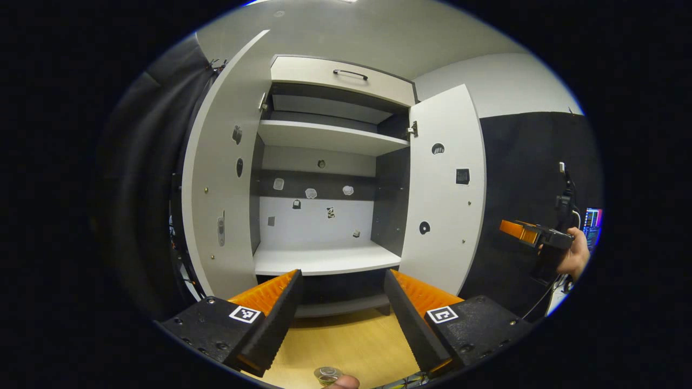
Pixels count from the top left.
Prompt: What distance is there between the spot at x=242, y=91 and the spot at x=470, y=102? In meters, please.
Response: 0.473

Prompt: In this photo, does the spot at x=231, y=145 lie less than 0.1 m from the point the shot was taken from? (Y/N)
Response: N

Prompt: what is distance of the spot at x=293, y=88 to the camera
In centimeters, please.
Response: 41.6

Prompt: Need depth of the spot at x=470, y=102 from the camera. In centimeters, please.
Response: 26.7

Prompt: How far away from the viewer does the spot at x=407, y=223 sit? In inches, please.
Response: 19.4

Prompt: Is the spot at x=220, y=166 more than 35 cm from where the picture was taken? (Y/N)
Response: N

